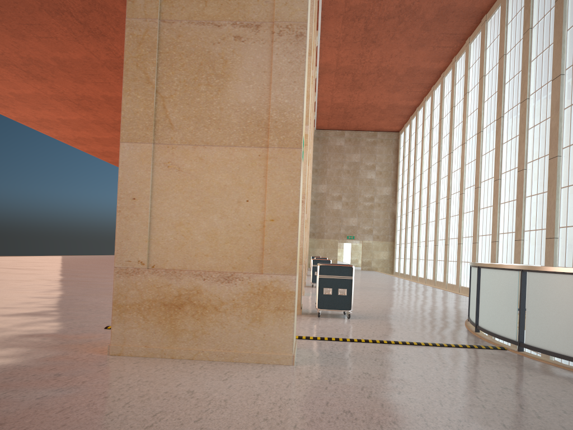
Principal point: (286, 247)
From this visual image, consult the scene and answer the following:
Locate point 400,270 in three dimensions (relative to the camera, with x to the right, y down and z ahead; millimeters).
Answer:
(13167, 2684, 57256)

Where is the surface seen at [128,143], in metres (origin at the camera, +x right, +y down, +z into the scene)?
(-2.61, -1.73, 8.20)

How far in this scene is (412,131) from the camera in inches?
2115

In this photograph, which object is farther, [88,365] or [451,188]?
[451,188]

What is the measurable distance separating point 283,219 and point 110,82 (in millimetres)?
45557

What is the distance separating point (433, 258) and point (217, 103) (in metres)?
36.1

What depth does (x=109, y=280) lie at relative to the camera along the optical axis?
2493cm

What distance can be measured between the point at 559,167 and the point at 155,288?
19418 millimetres

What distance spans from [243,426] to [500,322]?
772 cm

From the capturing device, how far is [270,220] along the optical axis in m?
8.08

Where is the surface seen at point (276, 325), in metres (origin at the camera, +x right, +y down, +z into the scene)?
(-0.16, 1.26, 8.05)

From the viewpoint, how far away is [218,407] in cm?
572

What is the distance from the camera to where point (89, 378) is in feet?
22.0

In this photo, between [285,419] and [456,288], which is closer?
[285,419]

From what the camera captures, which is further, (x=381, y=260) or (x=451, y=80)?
(x=381, y=260)

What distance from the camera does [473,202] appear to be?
106 ft

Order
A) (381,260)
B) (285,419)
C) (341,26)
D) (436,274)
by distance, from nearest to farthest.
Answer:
(285,419)
(341,26)
(436,274)
(381,260)

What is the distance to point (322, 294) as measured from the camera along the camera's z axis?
46.4 feet

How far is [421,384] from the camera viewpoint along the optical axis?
7.17 metres

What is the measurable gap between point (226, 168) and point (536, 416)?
5629 mm

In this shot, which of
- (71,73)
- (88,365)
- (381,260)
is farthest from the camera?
(381,260)

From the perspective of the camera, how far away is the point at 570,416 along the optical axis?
595 cm

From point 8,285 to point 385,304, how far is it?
14.9m
